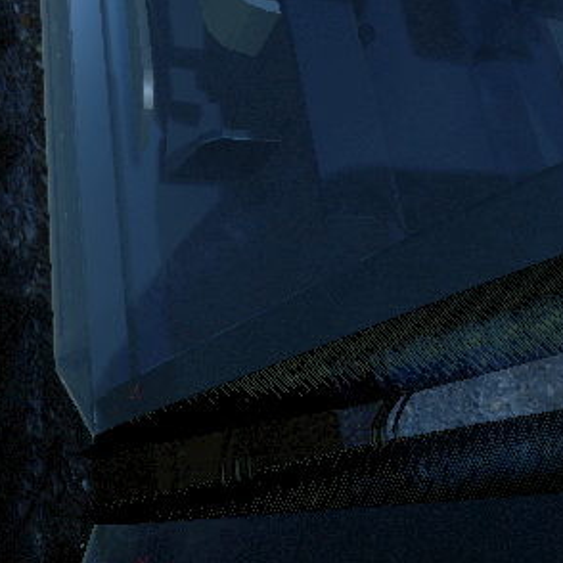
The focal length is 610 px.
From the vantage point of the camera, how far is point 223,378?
170 centimetres

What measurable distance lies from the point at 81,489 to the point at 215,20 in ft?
14.4

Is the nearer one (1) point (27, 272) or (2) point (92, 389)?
(2) point (92, 389)

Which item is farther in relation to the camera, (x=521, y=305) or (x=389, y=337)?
(x=389, y=337)

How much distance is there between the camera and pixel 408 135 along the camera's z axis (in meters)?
2.59

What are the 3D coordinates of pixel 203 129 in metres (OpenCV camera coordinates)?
(-0.46, -0.96, 3.78)

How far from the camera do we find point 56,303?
5.59 metres

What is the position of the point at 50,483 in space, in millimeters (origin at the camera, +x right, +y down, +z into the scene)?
(-1707, 1491, 5143)

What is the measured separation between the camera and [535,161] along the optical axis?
2.66m

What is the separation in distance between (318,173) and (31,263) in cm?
395

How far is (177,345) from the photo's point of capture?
12.2 ft

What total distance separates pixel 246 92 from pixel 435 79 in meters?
1.97

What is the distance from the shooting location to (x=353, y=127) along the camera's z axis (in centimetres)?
227

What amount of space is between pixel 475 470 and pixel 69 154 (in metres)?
2.87

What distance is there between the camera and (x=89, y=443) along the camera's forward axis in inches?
124

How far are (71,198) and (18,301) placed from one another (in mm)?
2064

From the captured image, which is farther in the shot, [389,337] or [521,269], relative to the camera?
[389,337]

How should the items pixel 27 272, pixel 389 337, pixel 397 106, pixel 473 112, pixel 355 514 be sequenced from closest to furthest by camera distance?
pixel 355 514 → pixel 389 337 → pixel 397 106 → pixel 473 112 → pixel 27 272

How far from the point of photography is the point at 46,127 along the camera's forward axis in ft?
19.6

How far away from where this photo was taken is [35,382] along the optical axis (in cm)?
521

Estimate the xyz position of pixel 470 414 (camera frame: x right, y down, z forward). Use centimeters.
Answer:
(228, 155, 728)

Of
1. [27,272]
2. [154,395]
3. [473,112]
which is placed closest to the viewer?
[154,395]

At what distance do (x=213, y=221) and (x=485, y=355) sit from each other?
81.9 inches
